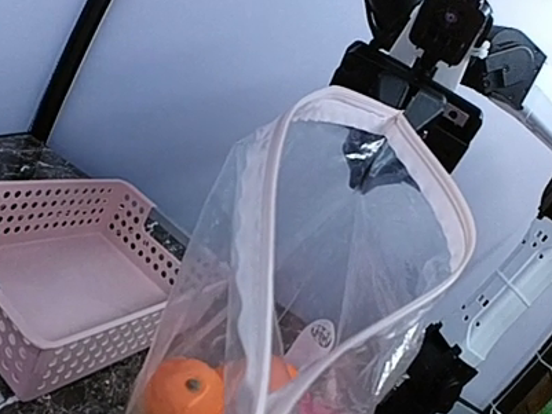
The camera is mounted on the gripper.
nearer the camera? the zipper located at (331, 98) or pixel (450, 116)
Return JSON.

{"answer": "zipper located at (331, 98)"}

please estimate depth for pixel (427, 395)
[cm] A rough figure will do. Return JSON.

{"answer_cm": 52}

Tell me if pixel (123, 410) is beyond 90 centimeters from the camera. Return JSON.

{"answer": false}

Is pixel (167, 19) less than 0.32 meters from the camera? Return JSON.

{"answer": false}

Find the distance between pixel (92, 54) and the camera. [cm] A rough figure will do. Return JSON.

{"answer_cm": 81}

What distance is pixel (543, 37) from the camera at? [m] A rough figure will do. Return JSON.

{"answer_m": 0.65}

